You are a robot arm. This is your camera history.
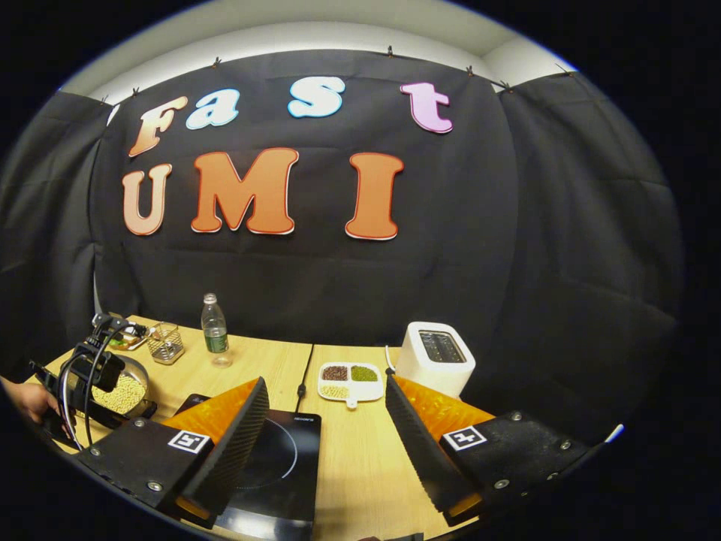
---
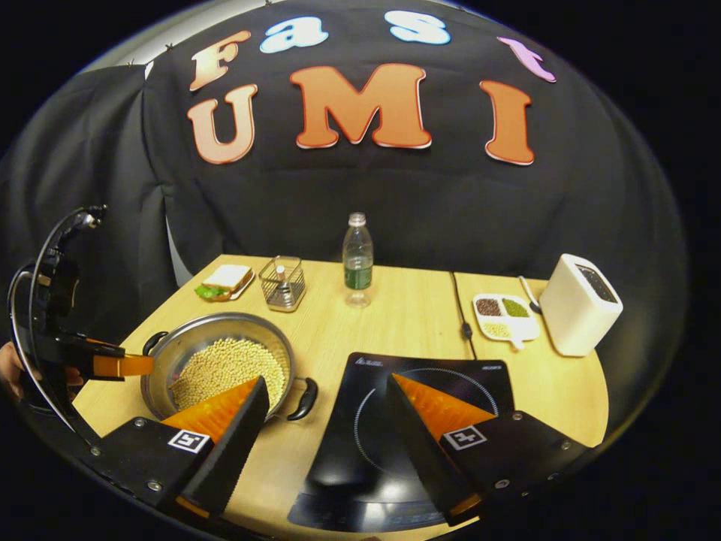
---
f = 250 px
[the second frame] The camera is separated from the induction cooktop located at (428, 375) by 12.5 inches.
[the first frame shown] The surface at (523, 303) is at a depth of 25.9 inches.
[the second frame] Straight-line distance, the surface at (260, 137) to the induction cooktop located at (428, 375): 26.7 inches.
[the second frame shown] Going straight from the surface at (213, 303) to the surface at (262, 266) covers 7.9 inches.
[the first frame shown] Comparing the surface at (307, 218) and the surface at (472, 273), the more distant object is the surface at (472, 273).
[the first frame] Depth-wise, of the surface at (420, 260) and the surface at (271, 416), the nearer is the surface at (271, 416).
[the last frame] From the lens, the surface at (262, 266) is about 26.6 inches away.
